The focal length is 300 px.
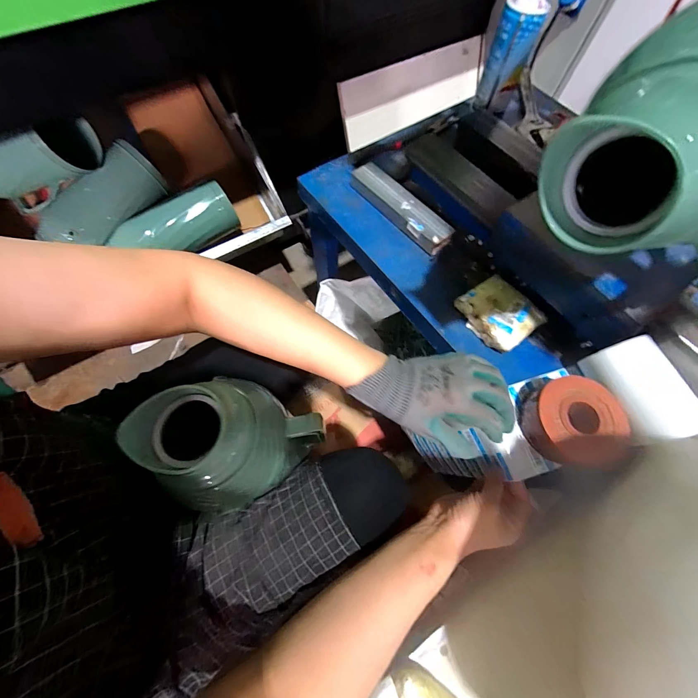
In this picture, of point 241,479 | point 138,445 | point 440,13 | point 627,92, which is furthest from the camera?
point 440,13

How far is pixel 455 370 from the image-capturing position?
1.039ft

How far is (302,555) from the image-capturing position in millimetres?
357

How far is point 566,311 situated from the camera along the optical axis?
38.4 centimetres

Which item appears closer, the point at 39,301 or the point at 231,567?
the point at 39,301

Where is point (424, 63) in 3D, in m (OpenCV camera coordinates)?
(0.235, -0.895, 0.946)

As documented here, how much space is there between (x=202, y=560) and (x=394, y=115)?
1202 mm

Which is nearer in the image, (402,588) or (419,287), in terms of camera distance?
(402,588)

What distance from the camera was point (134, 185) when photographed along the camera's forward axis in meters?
0.830

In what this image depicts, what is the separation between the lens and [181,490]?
27.3 cm

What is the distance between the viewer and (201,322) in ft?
0.987

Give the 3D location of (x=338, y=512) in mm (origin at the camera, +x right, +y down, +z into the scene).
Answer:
(-13, 199, 367)

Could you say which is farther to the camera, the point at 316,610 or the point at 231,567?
the point at 231,567

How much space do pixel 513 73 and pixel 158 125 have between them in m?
0.986

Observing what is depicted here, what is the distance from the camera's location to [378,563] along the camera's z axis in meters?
0.333

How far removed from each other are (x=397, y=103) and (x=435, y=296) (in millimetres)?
856

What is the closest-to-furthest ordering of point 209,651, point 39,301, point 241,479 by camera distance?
point 39,301 → point 241,479 → point 209,651

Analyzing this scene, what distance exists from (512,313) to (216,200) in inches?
33.28

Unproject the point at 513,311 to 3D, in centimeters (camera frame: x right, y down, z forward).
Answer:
(22.7, -5.1, 41.6)

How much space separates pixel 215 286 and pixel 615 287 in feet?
1.412

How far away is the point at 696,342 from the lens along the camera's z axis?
35.3 centimetres

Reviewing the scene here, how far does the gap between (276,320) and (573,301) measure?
0.356 meters

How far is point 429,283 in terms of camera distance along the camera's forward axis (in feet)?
1.542
